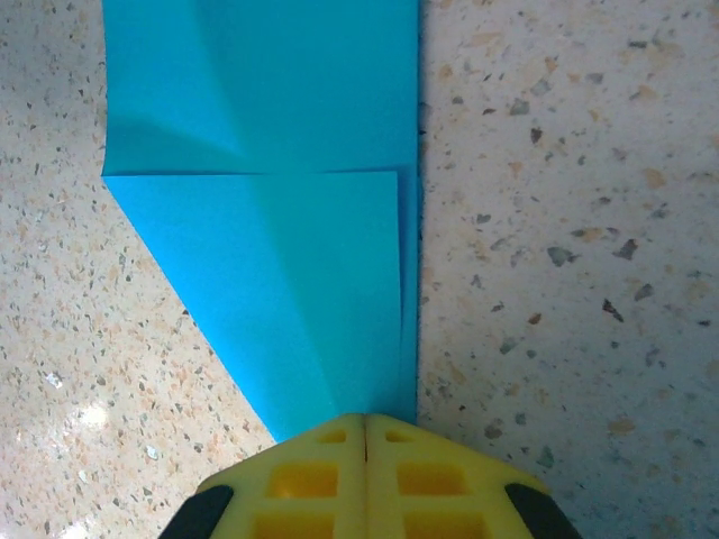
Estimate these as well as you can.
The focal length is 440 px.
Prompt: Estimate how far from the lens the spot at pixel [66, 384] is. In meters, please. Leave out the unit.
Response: 0.151

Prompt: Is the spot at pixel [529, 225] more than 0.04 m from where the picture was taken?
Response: Yep

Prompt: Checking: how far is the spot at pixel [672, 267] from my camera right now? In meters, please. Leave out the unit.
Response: 0.067

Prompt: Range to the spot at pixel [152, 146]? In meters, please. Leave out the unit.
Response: 0.120

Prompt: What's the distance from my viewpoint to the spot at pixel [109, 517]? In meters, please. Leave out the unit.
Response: 0.144

